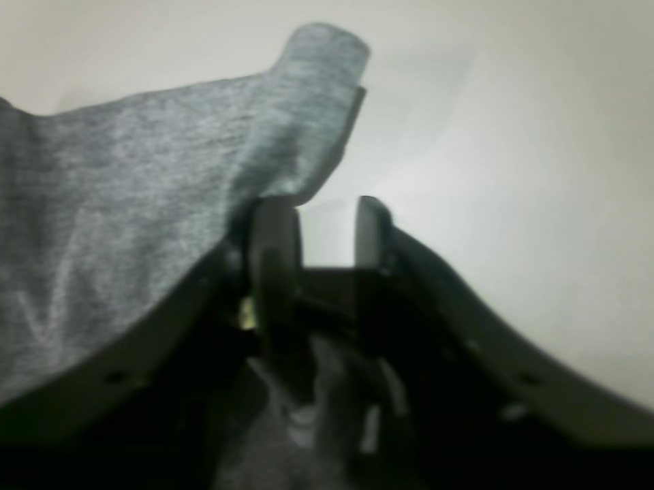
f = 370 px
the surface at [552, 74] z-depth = 106 millimeters
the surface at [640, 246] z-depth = 99 millimeters
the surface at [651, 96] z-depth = 100 millimeters
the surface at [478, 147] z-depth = 109 millimeters
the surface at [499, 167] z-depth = 108 millimeters
